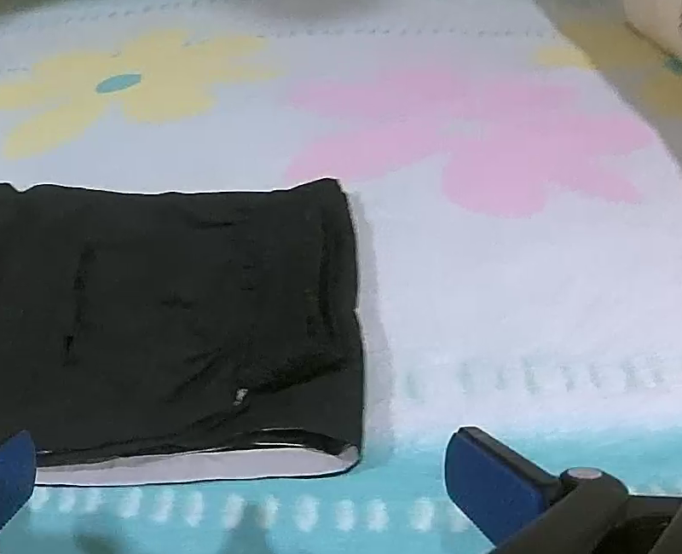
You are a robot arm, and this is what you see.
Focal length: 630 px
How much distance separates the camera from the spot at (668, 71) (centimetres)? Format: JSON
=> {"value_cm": 58.6}
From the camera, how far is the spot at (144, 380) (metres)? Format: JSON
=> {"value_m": 0.305}
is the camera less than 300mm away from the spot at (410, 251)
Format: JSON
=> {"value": false}
